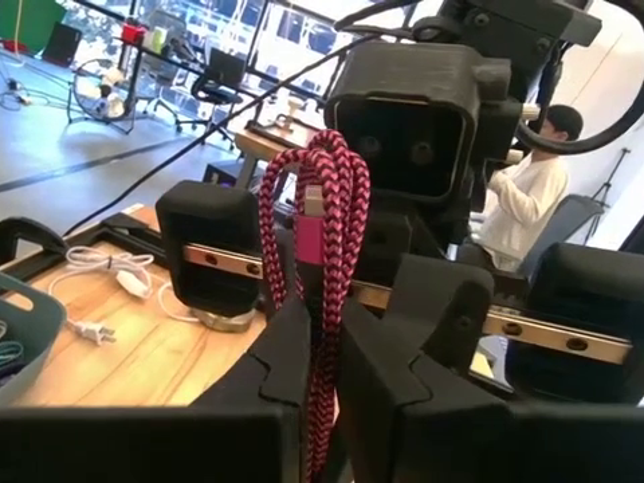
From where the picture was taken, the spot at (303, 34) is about 423.6 cm away.
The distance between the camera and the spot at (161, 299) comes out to 62.2 cm.
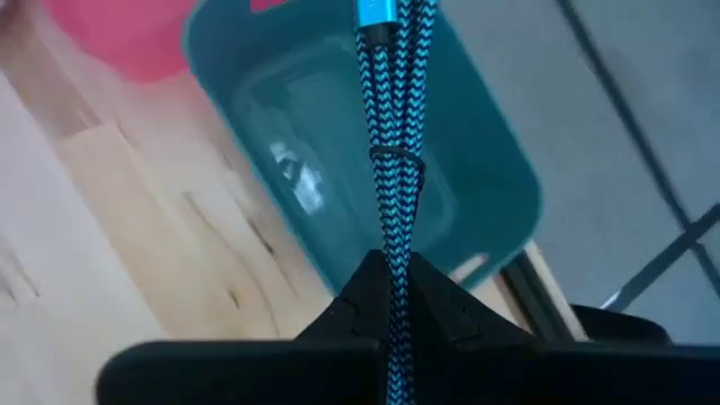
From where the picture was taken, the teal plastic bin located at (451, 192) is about 27.0 cm away.
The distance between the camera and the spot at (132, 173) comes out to 23.3 cm.
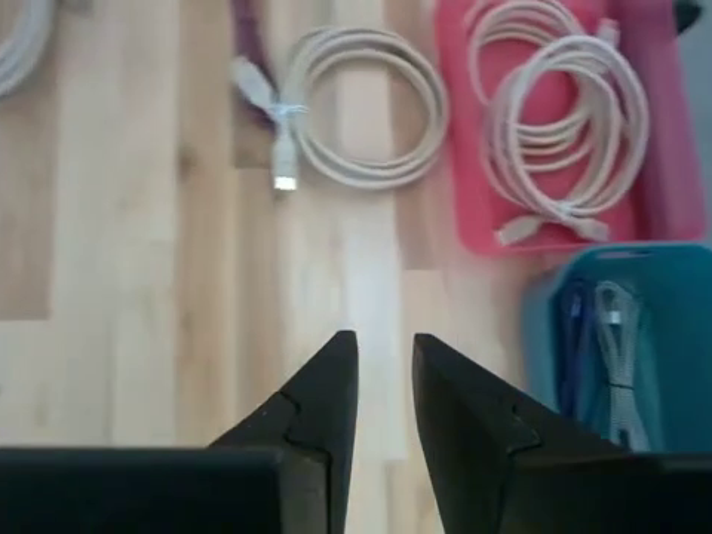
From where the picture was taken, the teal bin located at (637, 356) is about 41.5 cm away.
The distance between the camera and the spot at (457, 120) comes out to 39.4 cm.
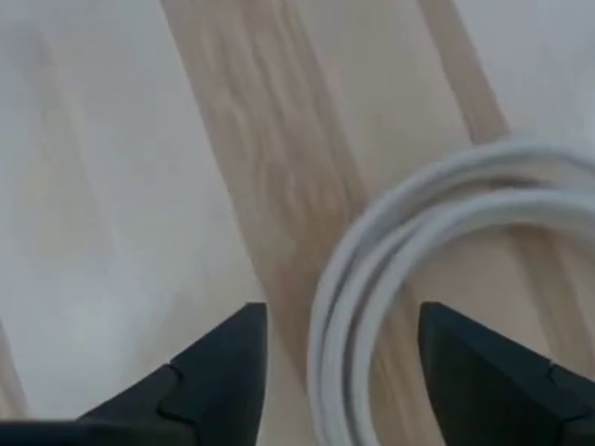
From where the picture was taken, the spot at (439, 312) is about 9.8 cm away.
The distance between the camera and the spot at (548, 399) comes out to 6.2 cm.
